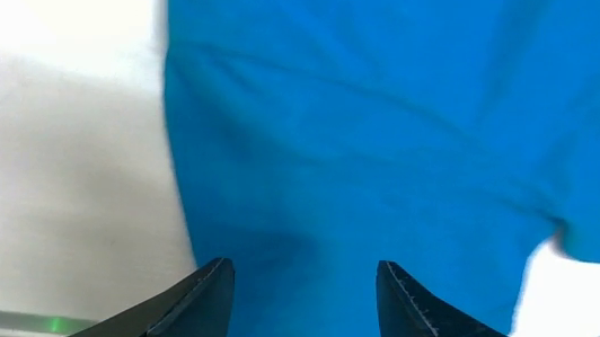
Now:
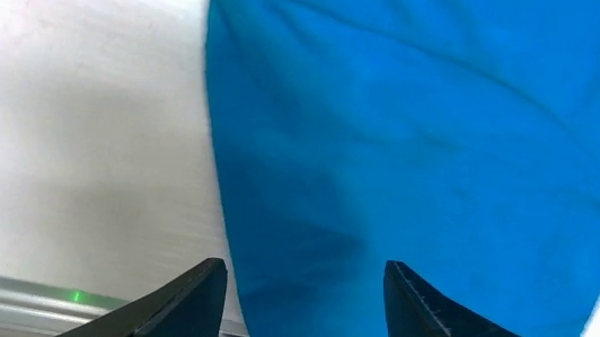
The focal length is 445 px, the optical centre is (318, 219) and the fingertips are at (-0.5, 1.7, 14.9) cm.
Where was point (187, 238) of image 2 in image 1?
[157, 261]
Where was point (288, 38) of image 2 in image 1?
[232, 84]
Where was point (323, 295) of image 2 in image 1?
[285, 301]
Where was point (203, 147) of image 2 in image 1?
[167, 180]
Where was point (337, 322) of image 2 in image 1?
[300, 325]
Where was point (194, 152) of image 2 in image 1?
[160, 185]
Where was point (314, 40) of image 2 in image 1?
[254, 84]
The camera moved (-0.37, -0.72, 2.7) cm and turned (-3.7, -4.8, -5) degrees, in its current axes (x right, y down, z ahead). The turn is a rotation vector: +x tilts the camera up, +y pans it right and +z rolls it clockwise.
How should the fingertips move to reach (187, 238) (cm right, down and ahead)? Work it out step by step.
Match in image 1: (157, 261)
Lens distortion: small
With the camera's turn undone = (157, 261) rotated by (3.7, 4.8, 5) degrees = (197, 219)
Disparity in y = 219 - 238 = -19 px
Pixels from centre = 219 - 219 = 0 px
Depth = (focal length * move down - pixels from centre * move ahead) / disparity = (445 * (-0.72) - 0 * 2.7) / (-19) = (-320.4 - 0) / (-19) = -320.4 / (-19) = 16.9 cm
Right of the camera = (x - centre x) * depth / focal length = (187 - 318) * 16.9 / 445 = -5.0 cm
Down from the camera = (y - centre y) * depth / focal length = (238 - 219) * 16.9 / 445 = 0.7 cm
From the fingertips = (right, down, depth) - fingertips = (-5.0, 0.7, 16.9) - (-0.5, 1.7, 14.9) = (-4.5, -1.0, 2.0) cm
Would the fingertips close on that exact spot? no
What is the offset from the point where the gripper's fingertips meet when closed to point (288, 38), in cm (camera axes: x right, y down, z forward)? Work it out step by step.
Match in image 1: (232, 84)
Lens distortion: small, but there's too little parallax to triangulate reliably
Estimated depth: about 13.0 cm
Right of the camera = (x - centre x) * depth / focal length = (288 - 318) * 13.0 / 445 = -0.9 cm
Down from the camera = (y - centre y) * depth / focal length = (38 - 219) * 13.0 / 445 = -5.3 cm
From the fingertips = (right, down, depth) - fingertips = (-0.9, -5.3, 13.0) - (-0.5, 1.7, 14.9) = (-0.4, -7.0, -1.9) cm
Would the fingertips close on that exact spot? no
